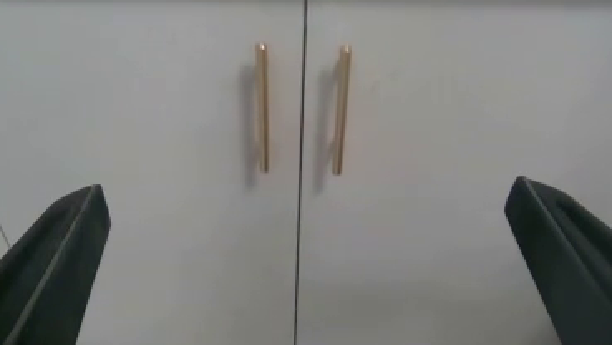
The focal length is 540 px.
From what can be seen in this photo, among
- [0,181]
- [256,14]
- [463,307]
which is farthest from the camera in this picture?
[463,307]

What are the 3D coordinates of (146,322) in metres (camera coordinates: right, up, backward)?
(-0.242, -0.226, -0.777)

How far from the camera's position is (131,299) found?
0.746 meters

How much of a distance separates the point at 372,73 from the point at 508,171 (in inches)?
7.76

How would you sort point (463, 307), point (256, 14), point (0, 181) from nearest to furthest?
point (256, 14)
point (0, 181)
point (463, 307)

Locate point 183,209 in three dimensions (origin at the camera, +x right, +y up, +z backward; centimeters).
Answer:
(-15.2, -4.6, -64.6)

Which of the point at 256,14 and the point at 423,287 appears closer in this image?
the point at 256,14

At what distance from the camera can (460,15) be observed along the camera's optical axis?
50.1cm

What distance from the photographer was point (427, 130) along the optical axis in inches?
22.67

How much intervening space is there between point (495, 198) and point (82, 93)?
0.469 metres

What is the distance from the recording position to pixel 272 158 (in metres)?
0.600

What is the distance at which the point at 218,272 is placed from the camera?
0.713 m

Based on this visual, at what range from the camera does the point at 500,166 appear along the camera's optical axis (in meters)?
0.603

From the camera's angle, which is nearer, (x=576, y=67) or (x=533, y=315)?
(x=576, y=67)

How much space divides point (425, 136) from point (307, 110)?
12.8 centimetres

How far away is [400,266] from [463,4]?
34.1cm

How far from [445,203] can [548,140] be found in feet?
0.416

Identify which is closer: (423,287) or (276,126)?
(276,126)

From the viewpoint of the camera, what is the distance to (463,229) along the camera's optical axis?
0.659 m

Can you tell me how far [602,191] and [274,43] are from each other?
40.4 centimetres

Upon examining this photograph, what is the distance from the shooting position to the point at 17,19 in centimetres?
50.1

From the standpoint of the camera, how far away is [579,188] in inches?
24.30

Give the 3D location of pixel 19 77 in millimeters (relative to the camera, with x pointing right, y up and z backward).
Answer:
(-295, 98, -538)
